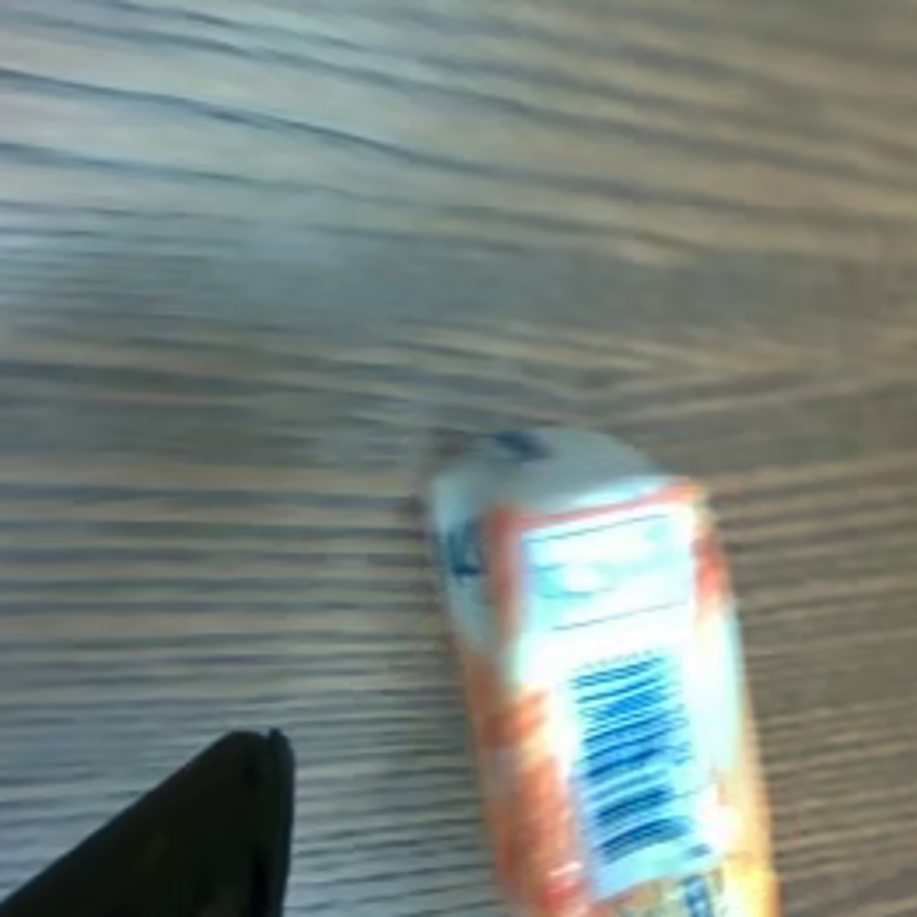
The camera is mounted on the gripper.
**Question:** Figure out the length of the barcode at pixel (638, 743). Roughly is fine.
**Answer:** 1 inch

